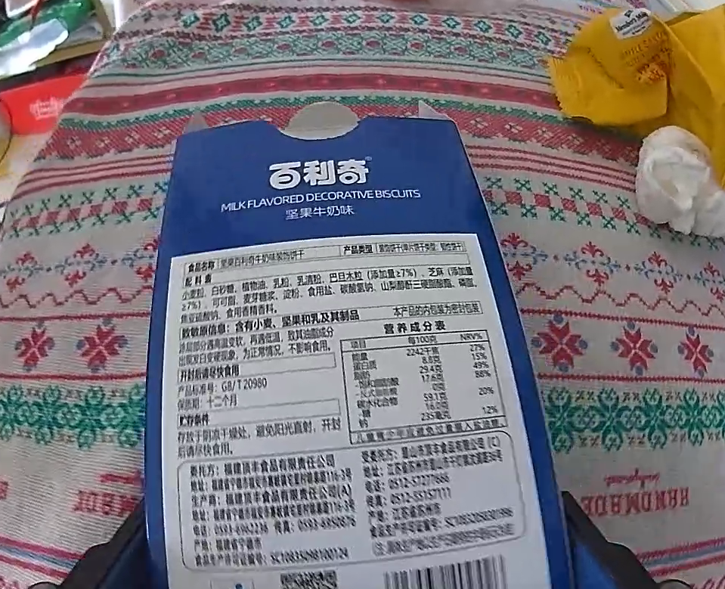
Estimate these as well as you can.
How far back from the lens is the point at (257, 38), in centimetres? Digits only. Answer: 21.3
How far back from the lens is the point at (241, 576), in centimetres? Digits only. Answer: 7.4
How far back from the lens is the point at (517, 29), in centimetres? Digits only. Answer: 22.4
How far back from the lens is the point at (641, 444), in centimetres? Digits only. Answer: 11.3
